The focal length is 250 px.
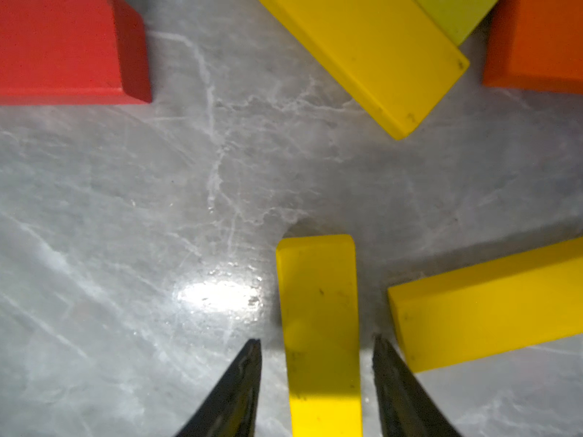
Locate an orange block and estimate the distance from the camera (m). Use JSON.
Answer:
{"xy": [570, 45], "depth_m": 0.073}

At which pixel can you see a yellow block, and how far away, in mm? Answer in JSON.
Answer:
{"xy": [318, 303], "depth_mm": 94}

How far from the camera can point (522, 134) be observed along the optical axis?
9.0cm

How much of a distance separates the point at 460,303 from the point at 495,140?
0.061 m

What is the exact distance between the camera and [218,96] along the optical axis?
3.81 inches

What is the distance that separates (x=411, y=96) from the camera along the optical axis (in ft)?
0.257

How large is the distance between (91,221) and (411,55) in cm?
13.8

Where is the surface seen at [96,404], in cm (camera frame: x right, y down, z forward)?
(-9.3, 8.3, 12.5)

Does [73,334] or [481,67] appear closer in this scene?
[481,67]

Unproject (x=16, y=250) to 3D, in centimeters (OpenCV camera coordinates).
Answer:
(-11.9, 1.3, 11.5)

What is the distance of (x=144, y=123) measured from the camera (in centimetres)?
10.1

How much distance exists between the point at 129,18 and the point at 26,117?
5.9 cm

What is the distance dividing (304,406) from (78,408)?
0.111 m

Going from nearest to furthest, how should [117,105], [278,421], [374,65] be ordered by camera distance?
[374,65] → [117,105] → [278,421]

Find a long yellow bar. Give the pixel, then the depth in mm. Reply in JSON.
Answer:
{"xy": [373, 64], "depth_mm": 78}

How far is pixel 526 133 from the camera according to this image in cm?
9.0

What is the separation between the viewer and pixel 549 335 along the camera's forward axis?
0.292ft

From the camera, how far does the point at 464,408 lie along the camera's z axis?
113 mm

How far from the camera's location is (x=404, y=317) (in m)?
0.093

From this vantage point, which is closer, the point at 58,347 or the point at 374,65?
the point at 374,65
